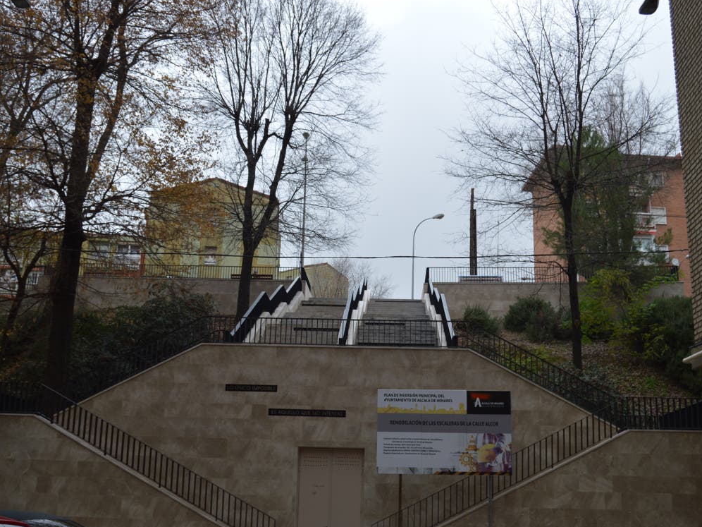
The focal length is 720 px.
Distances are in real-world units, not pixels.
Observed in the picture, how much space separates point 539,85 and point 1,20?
16.6m

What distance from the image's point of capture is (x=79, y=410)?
18.5 meters

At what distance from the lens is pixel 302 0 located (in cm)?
2854

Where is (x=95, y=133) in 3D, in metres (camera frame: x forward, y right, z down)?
(19.37, -6.88, -3.49)

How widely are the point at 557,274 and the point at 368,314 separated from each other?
894 cm

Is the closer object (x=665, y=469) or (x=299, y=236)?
(x=665, y=469)

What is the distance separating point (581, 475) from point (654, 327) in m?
8.45

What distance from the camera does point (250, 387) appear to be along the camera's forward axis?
62.1ft

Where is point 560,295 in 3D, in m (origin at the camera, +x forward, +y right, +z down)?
(27.56, 8.01, 1.21)

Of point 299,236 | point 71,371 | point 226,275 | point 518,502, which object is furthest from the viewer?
point 226,275

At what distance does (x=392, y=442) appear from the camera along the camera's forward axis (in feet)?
54.4

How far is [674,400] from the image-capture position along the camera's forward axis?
1719cm

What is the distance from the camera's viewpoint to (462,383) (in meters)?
18.7

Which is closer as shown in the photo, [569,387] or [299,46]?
[569,387]

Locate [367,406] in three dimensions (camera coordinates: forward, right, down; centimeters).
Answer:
(1878, 43, 373)

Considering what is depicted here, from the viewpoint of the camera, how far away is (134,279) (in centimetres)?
2428

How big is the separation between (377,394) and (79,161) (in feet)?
32.2

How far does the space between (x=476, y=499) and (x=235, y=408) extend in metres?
6.56

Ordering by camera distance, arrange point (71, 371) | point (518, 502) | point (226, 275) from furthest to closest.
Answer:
1. point (226, 275)
2. point (71, 371)
3. point (518, 502)

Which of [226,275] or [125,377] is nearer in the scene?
[125,377]

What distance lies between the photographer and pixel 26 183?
18.9 m

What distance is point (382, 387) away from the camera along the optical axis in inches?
742

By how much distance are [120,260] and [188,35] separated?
769cm
